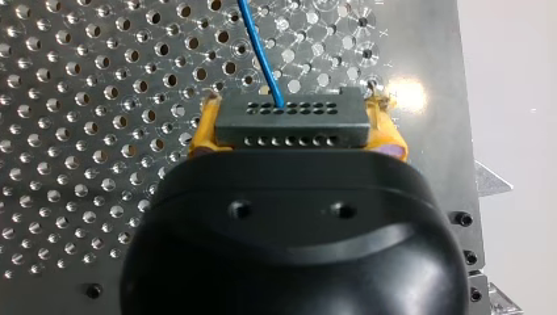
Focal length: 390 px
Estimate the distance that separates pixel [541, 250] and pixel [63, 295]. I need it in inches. 14.6 in
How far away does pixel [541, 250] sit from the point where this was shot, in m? 0.315 m
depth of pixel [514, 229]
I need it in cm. 30.9 cm
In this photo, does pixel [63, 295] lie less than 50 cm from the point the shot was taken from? yes
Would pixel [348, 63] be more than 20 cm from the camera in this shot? yes
